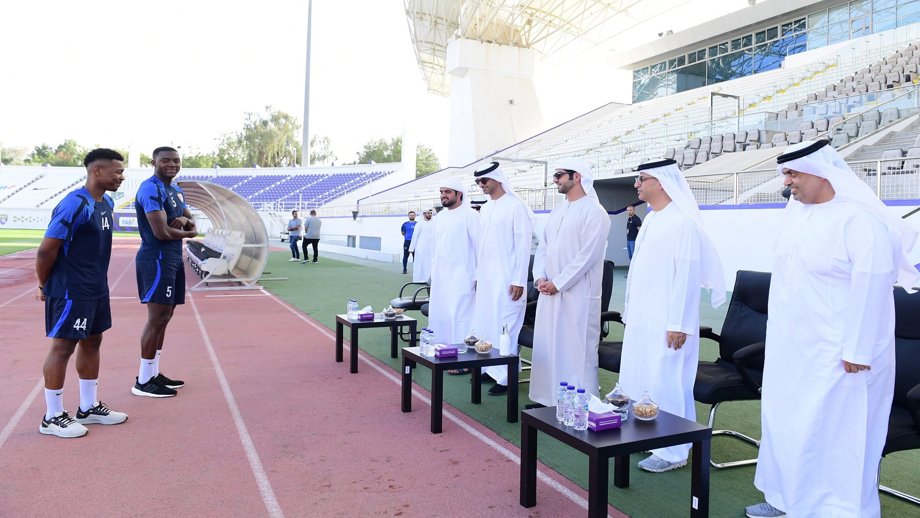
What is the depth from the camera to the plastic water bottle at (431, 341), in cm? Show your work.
Opposite edges: (432, 330), (429, 357)
True size parallel to the image plane: about 20.7 cm
Size in the image = sqrt((432 - 429)^2 + (357 - 330)^2) = 27 px
Focal length: about 590 px
Depth = focal length * true size / size in the image = 590 * 20.7 / 27 = 452.3 cm
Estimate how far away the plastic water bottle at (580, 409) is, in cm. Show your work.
Opposite edges: (582, 388), (579, 430)
True size parallel to the image plane: about 19.3 cm
Size in the image = sqrt((582 - 579)^2 + (430 - 388)^2) = 42 px
Depth = focal length * true size / size in the image = 590 * 19.3 / 42 = 271.1 cm
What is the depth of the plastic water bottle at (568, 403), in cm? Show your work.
Opposite edges: (570, 384), (567, 425)
True size parallel to the image plane: about 19.5 cm
Size in the image = sqrt((570 - 567)^2 + (425 - 384)^2) = 41 px
Depth = focal length * true size / size in the image = 590 * 19.5 / 41 = 280.6 cm
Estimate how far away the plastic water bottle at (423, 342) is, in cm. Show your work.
Opposite edges: (424, 327), (424, 356)
True size parallel to the image plane: about 21.7 cm
Size in the image = 356 - 327 = 29 px
Depth = focal length * true size / size in the image = 590 * 21.7 / 29 = 441.5 cm
